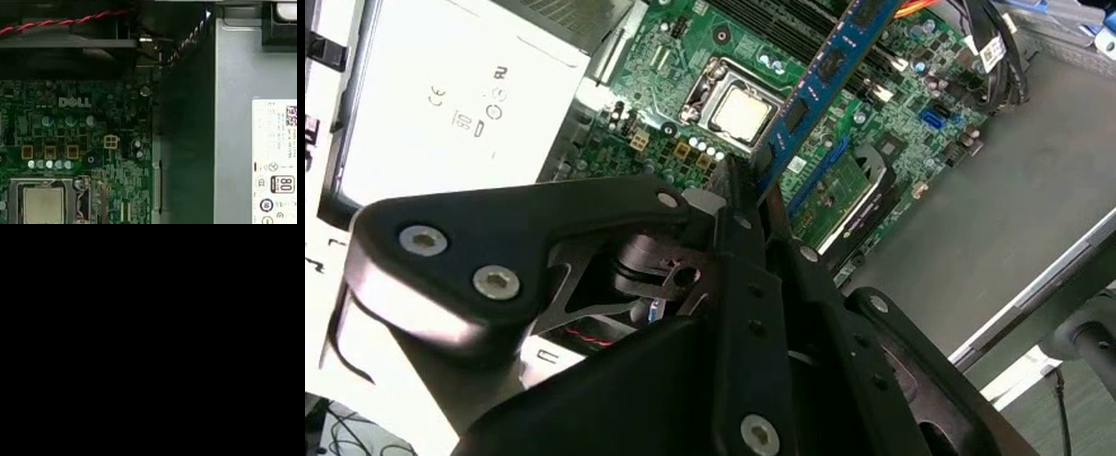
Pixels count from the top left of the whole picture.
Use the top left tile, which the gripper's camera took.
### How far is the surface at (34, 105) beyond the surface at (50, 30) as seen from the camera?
0.135 m.

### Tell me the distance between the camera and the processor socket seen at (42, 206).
0.344 m.

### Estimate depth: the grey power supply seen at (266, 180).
0.232 m.

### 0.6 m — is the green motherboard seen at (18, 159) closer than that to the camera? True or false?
True.

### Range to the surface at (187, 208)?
0.282 m.

